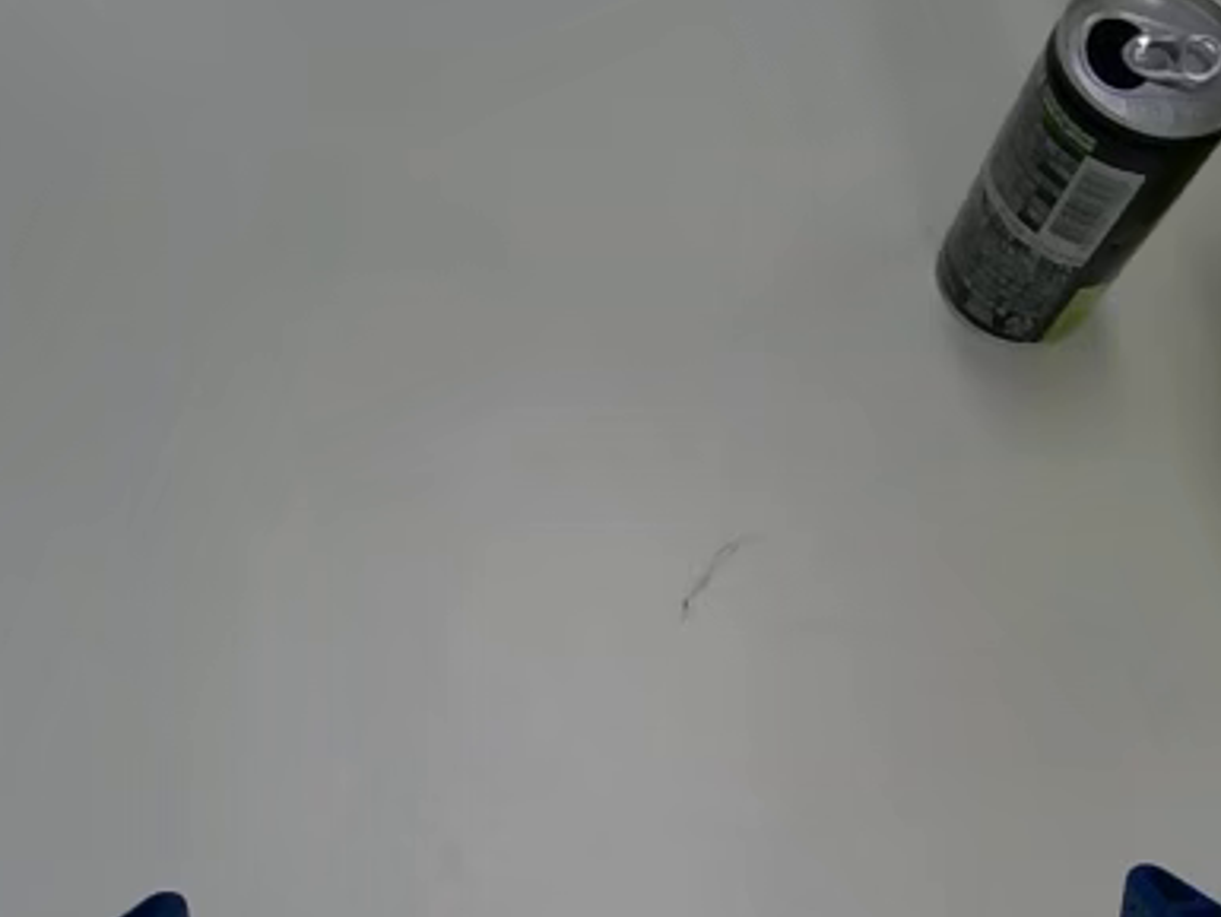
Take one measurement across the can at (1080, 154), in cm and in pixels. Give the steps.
Real size ≈ 4.9 cm
Edges: (1011, 108), (1164, 210)
Apparent size = √((1164 - 1011)² + (210 - 108)²) = 184 px
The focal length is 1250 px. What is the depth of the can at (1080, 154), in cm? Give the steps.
Distance from the camera = focal length × real size / apparent size = 1250 × 4.9 / 184 = 33.3 cm
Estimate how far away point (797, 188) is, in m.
0.408
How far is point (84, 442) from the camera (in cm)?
34.4
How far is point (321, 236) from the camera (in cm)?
37.6
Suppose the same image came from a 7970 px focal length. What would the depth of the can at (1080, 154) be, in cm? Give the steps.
Distance from the camera = focal length × real size / apparent size = 7970 × 4.9 / 184 = 212.2 cm
